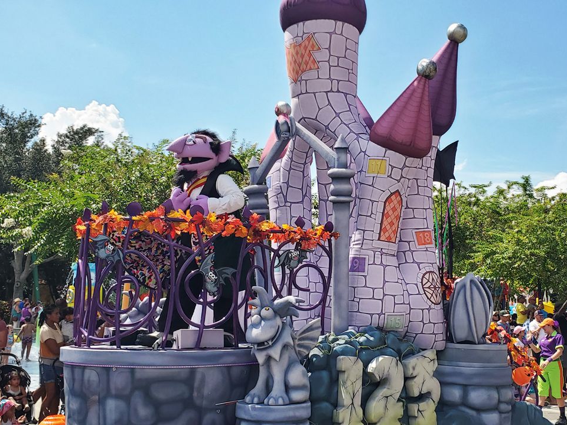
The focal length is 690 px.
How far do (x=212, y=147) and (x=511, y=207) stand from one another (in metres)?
20.3

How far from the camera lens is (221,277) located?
5095mm

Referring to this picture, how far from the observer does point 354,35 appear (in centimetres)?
714

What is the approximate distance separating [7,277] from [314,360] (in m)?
29.3

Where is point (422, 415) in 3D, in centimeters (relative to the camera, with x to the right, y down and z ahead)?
(119, 175, 594)

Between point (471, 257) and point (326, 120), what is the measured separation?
16636mm

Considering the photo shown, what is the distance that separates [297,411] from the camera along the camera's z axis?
4.91m

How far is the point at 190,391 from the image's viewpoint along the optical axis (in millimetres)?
4874

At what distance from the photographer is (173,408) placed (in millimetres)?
4822

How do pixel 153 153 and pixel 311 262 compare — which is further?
pixel 153 153

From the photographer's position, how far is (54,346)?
23.8 feet

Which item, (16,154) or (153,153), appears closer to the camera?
(153,153)

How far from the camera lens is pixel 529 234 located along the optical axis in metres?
16.8

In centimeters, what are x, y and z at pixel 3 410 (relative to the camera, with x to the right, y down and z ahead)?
(-267, 189, 668)

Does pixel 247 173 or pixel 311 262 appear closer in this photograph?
pixel 311 262

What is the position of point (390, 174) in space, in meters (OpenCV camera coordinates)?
(1.03, -0.37, 6.63)

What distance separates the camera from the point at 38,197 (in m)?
17.2

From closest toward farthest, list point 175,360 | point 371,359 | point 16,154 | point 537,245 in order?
point 175,360 < point 371,359 < point 537,245 < point 16,154

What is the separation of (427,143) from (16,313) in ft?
54.6

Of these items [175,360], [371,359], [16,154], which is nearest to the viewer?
[175,360]

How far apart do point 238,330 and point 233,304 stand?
0.29 meters

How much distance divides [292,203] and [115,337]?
2709mm

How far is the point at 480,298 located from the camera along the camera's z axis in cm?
671
